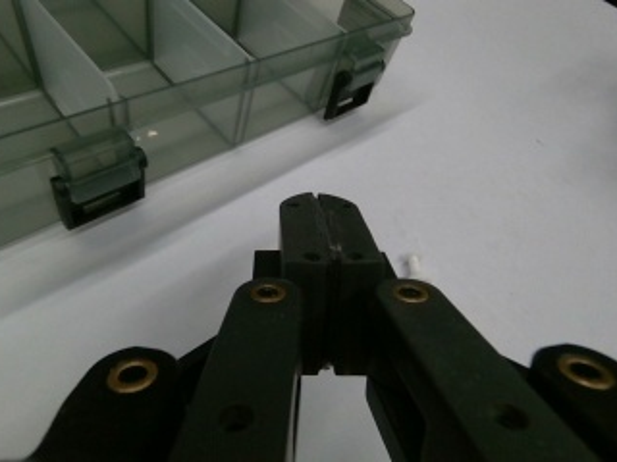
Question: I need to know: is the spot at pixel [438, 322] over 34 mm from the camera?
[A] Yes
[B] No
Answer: [A]

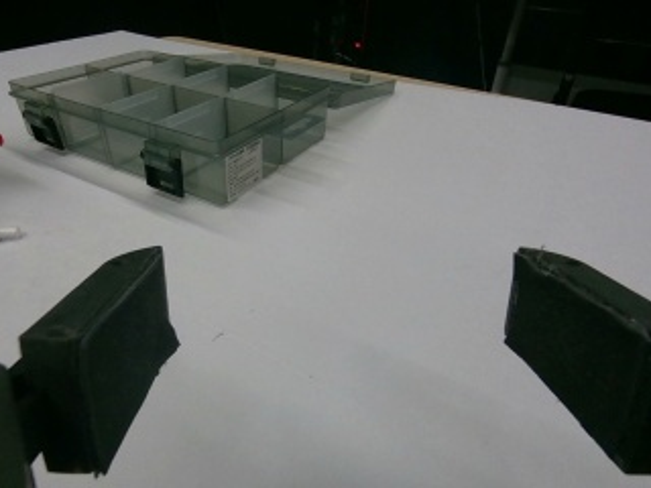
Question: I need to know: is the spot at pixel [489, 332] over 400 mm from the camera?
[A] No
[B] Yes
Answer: [A]

